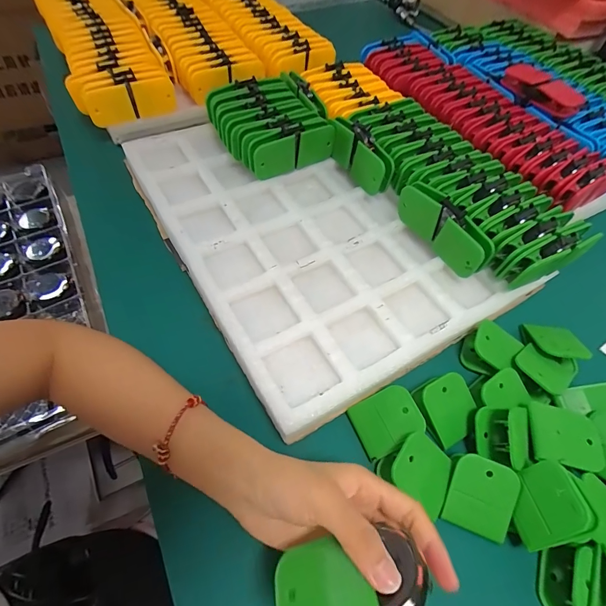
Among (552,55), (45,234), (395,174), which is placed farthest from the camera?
(552,55)

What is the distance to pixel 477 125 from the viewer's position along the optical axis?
1.583 feet

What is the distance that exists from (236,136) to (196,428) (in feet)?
1.09

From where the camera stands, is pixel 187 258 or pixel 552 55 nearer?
pixel 187 258

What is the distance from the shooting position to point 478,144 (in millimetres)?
468

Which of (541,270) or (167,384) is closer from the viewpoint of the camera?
(167,384)

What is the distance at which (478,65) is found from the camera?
575 mm

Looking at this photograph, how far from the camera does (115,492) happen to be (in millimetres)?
619

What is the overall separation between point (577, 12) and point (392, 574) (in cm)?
88.8

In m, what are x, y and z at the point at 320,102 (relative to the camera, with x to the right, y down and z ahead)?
(0.024, -0.272, 0.496)

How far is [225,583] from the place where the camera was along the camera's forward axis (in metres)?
0.26

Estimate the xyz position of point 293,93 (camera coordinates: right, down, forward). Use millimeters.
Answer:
(-13, -281, 489)

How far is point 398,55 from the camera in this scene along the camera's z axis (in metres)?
0.57

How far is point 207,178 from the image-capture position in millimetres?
460

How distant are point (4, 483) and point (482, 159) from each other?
0.80 m

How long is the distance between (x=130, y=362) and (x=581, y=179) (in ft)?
1.70

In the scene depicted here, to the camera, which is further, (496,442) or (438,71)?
(438,71)

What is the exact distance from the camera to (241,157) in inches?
17.78

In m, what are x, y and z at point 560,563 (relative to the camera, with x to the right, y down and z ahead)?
(0.192, 0.194, 0.271)

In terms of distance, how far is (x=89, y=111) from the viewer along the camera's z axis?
0.49 metres

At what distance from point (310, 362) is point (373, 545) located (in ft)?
0.52

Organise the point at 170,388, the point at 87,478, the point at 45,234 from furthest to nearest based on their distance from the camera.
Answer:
1. the point at 87,478
2. the point at 45,234
3. the point at 170,388

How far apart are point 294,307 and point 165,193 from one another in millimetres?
210
